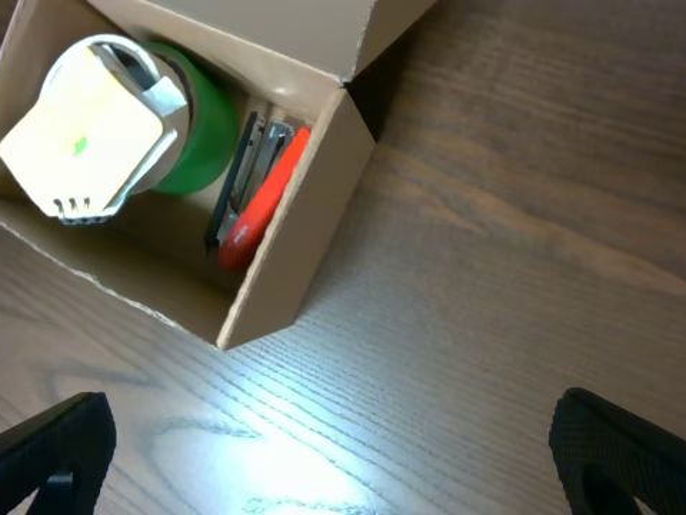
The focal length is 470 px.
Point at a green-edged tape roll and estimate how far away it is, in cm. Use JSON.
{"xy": [207, 152], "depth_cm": 28.8}
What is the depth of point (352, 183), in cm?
29.3
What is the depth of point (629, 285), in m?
0.262
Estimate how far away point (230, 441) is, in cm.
31.9
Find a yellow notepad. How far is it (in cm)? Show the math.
Location: (73, 148)
Opposite edges: (33, 199), (123, 89)
Size in the image = √((123 − 33)² + (199 − 89)²) = 142 px
Actual size ≈ 6.9 cm
Distance from the camera = focal length × actual size / size in the image = 470 × 6.9 / 142 = 22.8 cm
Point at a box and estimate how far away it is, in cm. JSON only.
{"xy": [286, 49], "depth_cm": 20.8}
